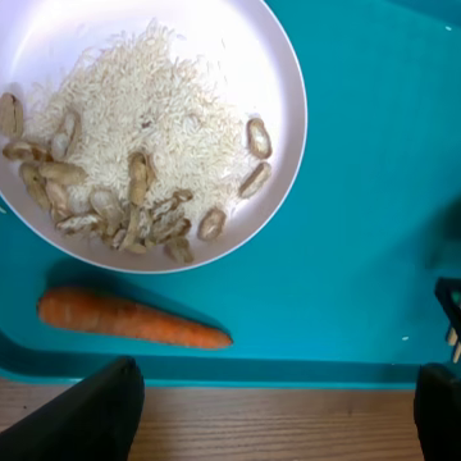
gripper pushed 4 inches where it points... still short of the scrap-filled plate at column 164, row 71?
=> yes
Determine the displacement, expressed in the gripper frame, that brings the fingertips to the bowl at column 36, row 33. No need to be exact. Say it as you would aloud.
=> five inches left, three inches up, seven inches forward
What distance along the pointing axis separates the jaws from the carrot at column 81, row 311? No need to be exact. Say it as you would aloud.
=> five inches
